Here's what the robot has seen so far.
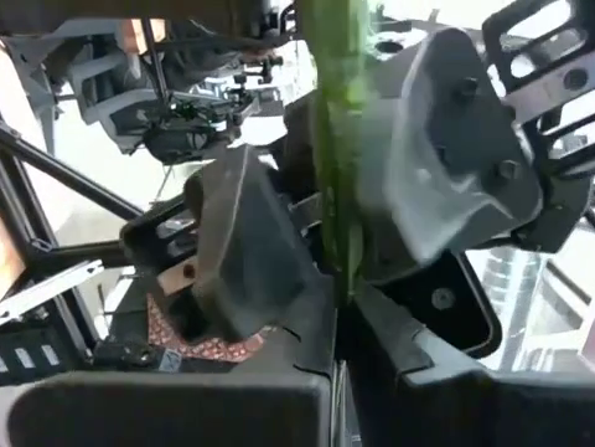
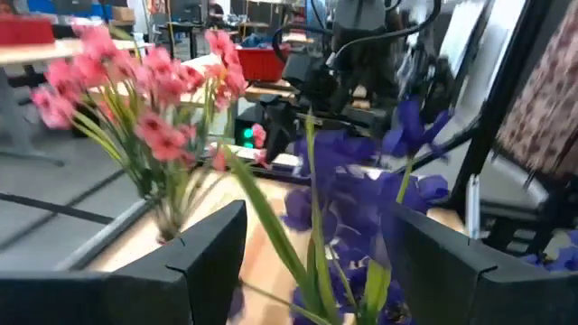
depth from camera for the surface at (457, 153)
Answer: 28.3 inches
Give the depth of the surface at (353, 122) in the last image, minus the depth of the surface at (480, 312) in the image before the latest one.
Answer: 7.6 inches
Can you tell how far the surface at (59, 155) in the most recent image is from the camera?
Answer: 100.0 inches
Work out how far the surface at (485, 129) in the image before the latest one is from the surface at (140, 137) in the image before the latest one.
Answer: 81.5 inches
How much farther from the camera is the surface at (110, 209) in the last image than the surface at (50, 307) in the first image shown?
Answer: 50.7 inches
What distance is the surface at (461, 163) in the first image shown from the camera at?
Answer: 4.6 inches
